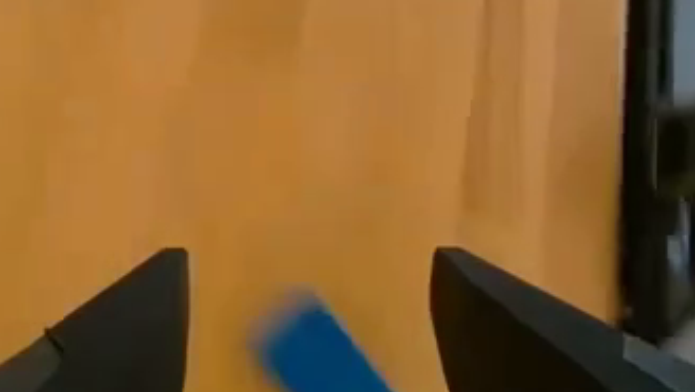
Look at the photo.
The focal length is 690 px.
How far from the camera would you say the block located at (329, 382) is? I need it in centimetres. I'd say 28.3 centimetres.
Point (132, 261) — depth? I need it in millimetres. About 271 millimetres.
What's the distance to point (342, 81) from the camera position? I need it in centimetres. Close to 32.9 centimetres.
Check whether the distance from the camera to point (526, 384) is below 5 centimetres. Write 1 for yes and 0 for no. 0
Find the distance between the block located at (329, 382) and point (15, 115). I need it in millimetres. Looks like 167 millimetres.
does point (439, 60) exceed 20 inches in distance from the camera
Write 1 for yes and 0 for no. 0
